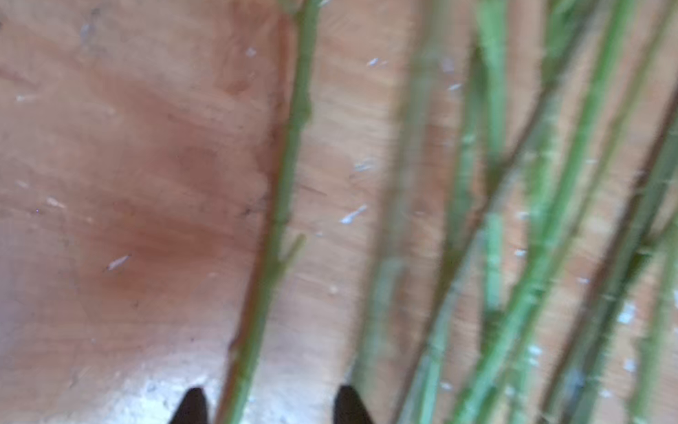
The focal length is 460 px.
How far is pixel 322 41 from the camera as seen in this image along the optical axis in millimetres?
128

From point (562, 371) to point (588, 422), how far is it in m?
0.022

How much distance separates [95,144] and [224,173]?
0.111 ft

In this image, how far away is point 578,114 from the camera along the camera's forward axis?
0.570ft

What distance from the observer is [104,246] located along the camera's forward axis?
0.364ft

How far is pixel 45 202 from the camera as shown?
0.103 m

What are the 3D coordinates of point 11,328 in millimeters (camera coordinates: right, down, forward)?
(-79, 26, 104)

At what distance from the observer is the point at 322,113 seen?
132 mm

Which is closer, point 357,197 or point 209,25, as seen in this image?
point 209,25

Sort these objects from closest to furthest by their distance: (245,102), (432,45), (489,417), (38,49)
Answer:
(38,49) < (245,102) < (432,45) < (489,417)

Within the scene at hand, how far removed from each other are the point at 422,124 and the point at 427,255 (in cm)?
3.8

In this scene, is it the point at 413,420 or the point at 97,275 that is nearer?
the point at 97,275

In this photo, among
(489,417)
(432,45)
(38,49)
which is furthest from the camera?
(489,417)

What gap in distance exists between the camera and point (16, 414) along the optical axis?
0.108 metres

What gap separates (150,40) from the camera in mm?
108

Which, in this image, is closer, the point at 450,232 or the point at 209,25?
the point at 209,25

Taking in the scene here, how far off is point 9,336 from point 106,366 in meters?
0.024

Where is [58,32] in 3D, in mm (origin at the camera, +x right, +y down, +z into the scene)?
(-67, -40, 98)

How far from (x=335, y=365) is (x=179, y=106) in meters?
0.085

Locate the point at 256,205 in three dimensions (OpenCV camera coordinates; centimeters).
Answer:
(-2.3, -0.2, 12.7)

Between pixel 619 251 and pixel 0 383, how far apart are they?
20.3 cm

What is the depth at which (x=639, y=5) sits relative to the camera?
0.179 metres

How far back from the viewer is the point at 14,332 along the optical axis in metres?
0.105
